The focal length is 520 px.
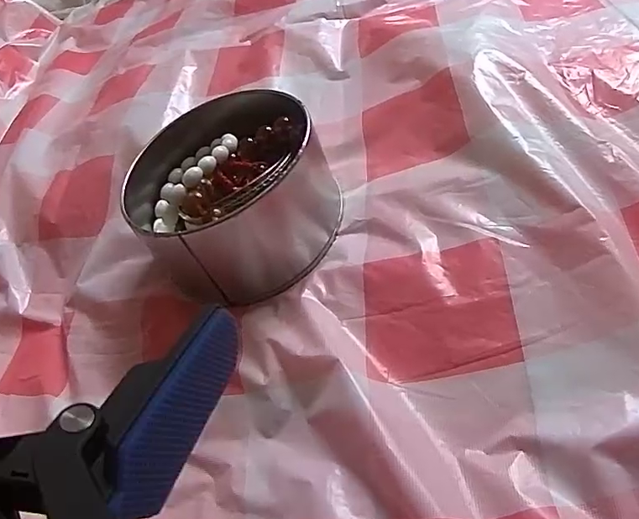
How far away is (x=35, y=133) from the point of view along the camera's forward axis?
1.223ft

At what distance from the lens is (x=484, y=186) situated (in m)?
0.212

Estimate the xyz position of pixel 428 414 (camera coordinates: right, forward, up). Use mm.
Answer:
(35, 168, -53)

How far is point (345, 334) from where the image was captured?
19.7 cm

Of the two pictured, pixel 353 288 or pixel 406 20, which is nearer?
pixel 353 288

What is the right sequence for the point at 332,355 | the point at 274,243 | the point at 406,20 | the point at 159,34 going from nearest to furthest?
the point at 332,355 → the point at 274,243 → the point at 406,20 → the point at 159,34

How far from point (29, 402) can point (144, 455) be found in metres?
0.202

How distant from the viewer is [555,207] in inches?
7.52

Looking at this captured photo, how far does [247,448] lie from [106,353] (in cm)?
9.7

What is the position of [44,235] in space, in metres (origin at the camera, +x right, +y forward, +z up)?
(-0.182, 0.305, 0.007)

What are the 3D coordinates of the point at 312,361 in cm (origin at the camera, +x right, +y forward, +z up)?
(-0.4, 19.2, -3.8)

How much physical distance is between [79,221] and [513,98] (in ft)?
0.864

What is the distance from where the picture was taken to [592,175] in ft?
0.627

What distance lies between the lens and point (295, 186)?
0.210m

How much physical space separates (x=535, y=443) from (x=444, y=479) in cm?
3.0

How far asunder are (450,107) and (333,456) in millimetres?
174

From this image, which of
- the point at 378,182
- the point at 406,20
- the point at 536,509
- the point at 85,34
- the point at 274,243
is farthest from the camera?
the point at 85,34

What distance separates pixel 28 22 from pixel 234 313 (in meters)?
0.548

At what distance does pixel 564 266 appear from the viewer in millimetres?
176

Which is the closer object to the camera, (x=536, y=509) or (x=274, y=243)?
(x=536, y=509)

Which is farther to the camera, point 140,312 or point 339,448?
point 140,312

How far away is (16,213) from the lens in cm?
31.7

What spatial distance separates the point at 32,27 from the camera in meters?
0.532
